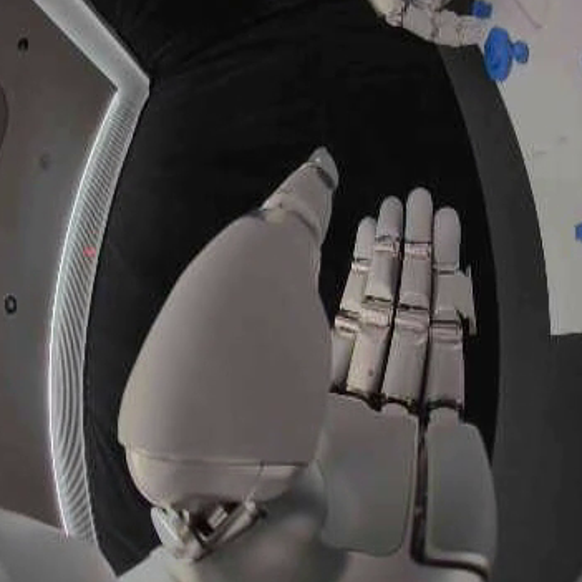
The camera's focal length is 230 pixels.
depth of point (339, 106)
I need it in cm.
around 68.1 centimeters
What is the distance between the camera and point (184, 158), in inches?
around 36.2 inches
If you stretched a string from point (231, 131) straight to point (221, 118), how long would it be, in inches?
around 4.5 inches
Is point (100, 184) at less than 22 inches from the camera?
nope
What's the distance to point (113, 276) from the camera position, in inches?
around 38.9 inches
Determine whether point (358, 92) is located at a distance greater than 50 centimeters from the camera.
yep
